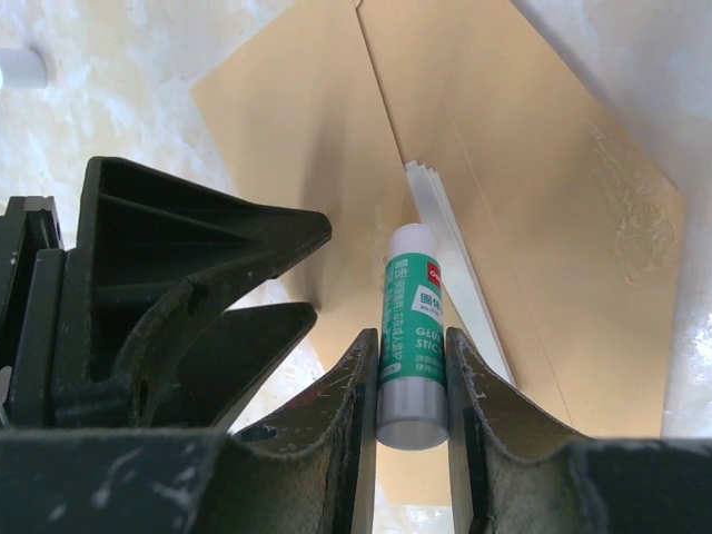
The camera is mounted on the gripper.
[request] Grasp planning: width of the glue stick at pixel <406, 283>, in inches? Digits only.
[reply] 0.7
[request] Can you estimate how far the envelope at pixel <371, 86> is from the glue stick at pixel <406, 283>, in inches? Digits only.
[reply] 2.9
